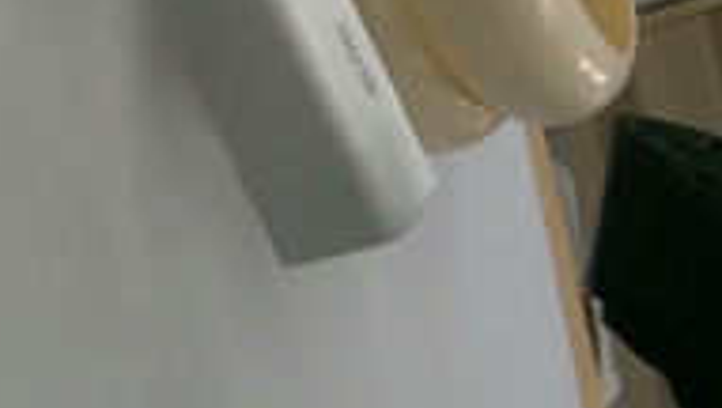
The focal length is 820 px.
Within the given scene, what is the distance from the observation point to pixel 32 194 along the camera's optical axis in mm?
172

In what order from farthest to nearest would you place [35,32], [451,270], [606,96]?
[451,270] > [606,96] > [35,32]

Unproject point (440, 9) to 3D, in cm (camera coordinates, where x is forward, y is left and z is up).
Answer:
(19.1, -1.8, 4.5)

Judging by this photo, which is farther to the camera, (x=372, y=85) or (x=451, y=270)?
(x=451, y=270)

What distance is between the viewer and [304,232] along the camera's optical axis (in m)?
0.11

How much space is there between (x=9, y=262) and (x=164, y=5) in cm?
8.7

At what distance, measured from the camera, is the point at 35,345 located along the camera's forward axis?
0.17m

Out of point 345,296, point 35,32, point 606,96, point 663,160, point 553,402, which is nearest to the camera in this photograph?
point 663,160

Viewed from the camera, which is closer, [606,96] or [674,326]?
[674,326]

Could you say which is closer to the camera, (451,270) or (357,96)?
(357,96)

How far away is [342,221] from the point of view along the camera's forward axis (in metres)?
0.11

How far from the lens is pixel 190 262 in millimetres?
212

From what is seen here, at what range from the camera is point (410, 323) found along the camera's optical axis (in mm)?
305

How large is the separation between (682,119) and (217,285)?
1382 millimetres

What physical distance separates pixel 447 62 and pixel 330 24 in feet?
0.34

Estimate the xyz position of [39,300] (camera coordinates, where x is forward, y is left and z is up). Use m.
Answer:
(0.169, 0.068, -0.021)

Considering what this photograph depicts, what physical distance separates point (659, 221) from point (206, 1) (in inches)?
2.20

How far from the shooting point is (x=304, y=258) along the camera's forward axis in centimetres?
11.2

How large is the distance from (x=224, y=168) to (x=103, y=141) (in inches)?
1.80

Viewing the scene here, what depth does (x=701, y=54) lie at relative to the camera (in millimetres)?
1455

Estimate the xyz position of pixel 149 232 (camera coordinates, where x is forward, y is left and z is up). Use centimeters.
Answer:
(20.1, 5.3, -0.7)

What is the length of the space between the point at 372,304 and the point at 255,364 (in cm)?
6.7

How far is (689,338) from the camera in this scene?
0.09m
